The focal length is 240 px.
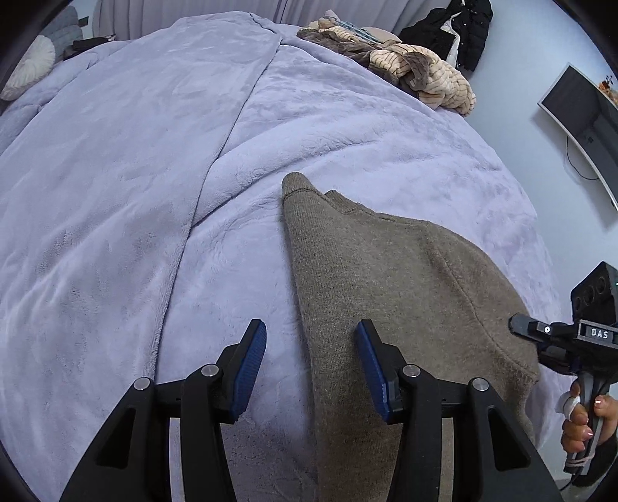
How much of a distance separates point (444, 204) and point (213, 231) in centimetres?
30.4

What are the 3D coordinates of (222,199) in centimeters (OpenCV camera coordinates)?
(-8.4, -6.1, 20.9)

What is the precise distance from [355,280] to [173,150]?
0.243 m

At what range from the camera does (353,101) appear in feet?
1.130

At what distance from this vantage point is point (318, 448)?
107 millimetres

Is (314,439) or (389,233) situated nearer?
(314,439)

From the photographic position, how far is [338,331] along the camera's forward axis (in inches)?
5.20

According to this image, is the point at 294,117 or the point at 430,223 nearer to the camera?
the point at 430,223

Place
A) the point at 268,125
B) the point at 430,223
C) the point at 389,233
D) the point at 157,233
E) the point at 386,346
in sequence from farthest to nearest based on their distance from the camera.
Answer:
the point at 268,125
the point at 430,223
the point at 389,233
the point at 157,233
the point at 386,346

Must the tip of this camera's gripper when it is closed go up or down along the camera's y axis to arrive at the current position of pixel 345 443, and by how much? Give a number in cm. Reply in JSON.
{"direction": "down", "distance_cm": 6.2}

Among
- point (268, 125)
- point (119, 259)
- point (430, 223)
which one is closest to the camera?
point (119, 259)

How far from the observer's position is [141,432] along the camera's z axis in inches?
1.62

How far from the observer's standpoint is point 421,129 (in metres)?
0.370

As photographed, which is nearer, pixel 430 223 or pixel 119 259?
pixel 119 259

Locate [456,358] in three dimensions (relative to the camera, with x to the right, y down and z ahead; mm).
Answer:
(108, 71, 144)

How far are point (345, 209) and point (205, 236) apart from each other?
124mm

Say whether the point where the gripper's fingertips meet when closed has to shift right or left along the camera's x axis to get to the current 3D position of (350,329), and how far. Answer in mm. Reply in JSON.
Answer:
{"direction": "right", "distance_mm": 23}

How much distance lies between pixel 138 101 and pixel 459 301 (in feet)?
1.562

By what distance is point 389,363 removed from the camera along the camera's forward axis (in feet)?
0.262

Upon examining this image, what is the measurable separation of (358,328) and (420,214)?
213 millimetres

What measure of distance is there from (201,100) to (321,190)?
242 millimetres

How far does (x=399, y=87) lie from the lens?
1.699 feet

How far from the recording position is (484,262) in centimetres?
19.2

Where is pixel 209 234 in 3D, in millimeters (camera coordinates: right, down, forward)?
(-87, -25, 191)

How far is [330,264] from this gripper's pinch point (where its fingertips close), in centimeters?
4.5

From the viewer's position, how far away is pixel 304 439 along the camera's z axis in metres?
0.132

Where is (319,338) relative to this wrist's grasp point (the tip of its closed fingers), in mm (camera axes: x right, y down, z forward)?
(5, 9, 3)
